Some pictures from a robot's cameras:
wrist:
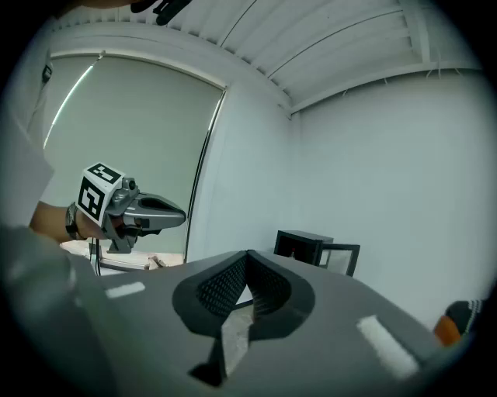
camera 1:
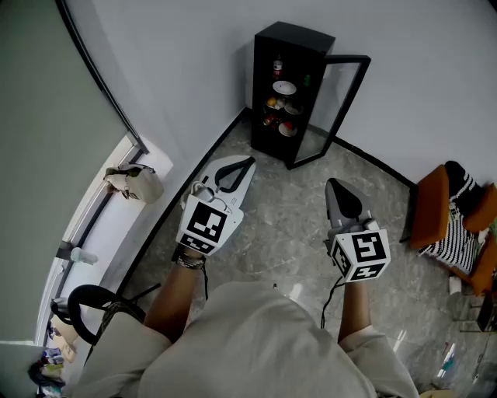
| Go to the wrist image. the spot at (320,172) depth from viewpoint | 1193 millimeters |
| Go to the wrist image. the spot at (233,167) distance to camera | 1063 millimeters |
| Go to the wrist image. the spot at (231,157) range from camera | 1053 millimeters |
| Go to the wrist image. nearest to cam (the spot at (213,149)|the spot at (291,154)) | The spot at (213,149) |
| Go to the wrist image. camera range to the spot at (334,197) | 1021 millimeters |
